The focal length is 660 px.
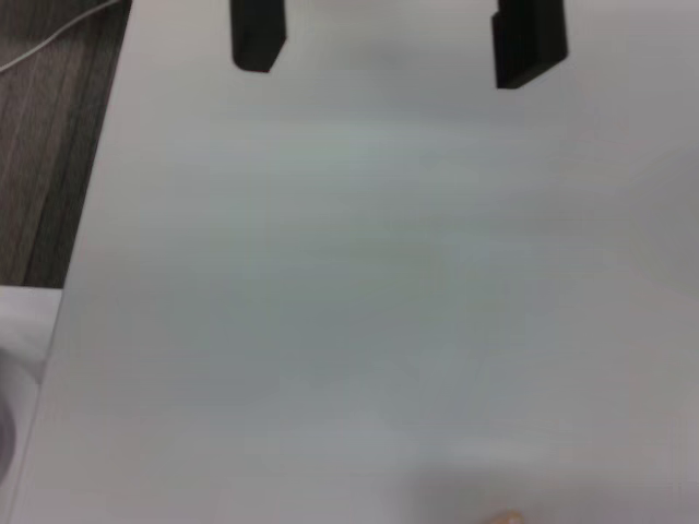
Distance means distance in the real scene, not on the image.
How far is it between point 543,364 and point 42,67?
136.9 centimetres

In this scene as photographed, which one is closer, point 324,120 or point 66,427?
point 66,427

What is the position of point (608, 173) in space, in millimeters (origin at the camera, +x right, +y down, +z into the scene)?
(92, -33, 243)

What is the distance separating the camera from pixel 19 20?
4.501ft

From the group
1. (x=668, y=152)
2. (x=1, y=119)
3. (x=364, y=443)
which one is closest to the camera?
(x=364, y=443)

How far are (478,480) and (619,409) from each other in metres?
0.05

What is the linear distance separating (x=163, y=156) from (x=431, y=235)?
108 mm

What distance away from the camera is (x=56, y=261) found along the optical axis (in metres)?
1.17

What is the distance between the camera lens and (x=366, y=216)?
0.795ft

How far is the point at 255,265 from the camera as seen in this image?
23.8 centimetres

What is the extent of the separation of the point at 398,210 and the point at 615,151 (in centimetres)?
8.3

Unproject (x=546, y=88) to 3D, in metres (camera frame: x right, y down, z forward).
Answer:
(0.073, -0.068, 0.258)

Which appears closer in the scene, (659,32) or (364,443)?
(364,443)

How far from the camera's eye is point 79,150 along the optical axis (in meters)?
1.25

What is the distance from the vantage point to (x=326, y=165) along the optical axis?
0.25 metres

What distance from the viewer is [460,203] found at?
0.794 feet

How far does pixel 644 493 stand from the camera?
0.668 feet

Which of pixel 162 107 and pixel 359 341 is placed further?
pixel 162 107

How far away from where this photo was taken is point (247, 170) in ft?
0.83

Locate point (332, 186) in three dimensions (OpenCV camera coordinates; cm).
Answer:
(-0.9, -2.9, 24.8)

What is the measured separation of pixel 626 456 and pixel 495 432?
1.58 inches

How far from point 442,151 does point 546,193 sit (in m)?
0.04

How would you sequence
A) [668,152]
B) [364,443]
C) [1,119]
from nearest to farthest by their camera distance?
[364,443]
[668,152]
[1,119]
